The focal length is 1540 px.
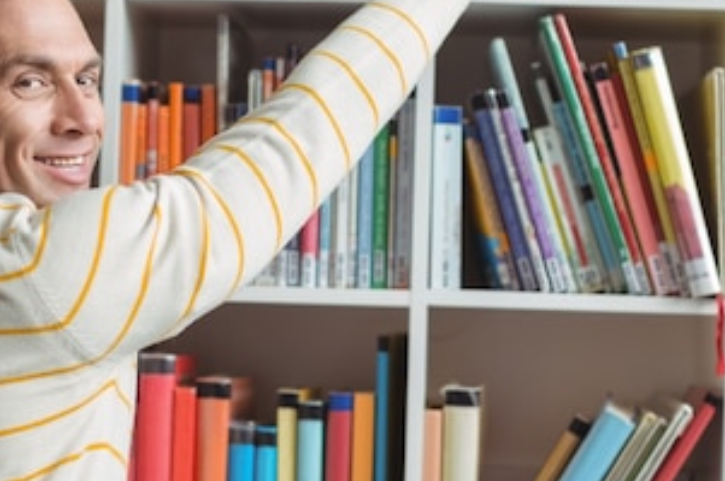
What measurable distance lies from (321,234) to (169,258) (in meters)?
0.90

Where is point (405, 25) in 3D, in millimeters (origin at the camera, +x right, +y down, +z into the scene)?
(45, -223, 1591)

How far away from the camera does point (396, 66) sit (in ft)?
5.05

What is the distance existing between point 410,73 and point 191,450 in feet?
2.83

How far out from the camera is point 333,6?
2.24 metres

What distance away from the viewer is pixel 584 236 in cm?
222

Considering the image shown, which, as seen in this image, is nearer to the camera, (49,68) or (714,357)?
(49,68)

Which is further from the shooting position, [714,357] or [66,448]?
[714,357]

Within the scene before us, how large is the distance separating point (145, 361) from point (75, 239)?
2.99 feet

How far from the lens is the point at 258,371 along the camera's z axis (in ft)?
8.50

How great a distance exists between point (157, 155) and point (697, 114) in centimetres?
81

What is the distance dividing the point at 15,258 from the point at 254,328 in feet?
4.23

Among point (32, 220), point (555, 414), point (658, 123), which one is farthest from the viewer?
point (555, 414)

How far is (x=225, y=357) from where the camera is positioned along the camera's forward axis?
2.58 meters

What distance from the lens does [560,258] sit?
221 cm

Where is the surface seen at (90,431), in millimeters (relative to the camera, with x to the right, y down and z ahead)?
(-244, 172, 1383)

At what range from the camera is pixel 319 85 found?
4.86 feet

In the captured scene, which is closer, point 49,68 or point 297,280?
point 49,68

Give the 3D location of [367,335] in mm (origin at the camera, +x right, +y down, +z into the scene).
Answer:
(8, 159, 2585)

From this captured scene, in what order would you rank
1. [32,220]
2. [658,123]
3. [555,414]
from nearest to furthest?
[32,220]
[658,123]
[555,414]

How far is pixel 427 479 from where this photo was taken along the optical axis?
2210 mm

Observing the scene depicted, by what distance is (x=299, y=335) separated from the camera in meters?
2.59

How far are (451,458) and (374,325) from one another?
0.43 meters
